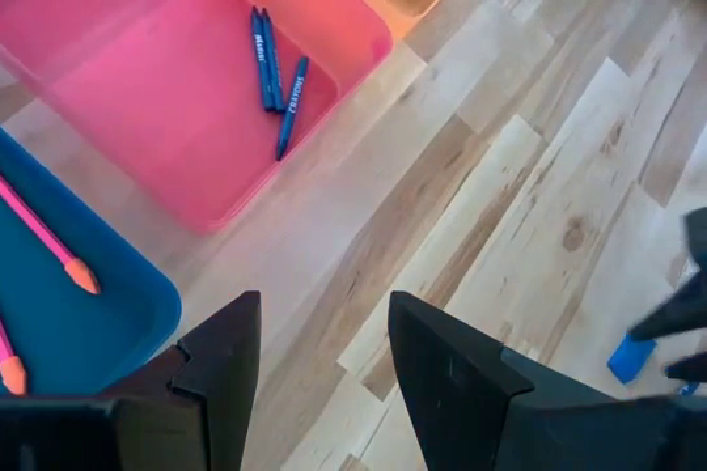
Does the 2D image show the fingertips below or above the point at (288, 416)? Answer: above
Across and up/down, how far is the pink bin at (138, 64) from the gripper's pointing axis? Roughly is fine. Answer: left: 12 cm; up: 7 cm
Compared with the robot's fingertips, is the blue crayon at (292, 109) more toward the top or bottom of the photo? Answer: top
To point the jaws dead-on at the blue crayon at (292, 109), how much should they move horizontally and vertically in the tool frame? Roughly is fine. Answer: left: 1 cm; up: 4 cm
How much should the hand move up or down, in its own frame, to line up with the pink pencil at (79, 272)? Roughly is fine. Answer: down: 5 cm
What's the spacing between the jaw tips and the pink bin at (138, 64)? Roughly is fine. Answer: 26 cm
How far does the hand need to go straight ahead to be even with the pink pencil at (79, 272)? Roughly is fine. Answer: 13 cm
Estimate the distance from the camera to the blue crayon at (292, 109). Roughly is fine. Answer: 31 cm
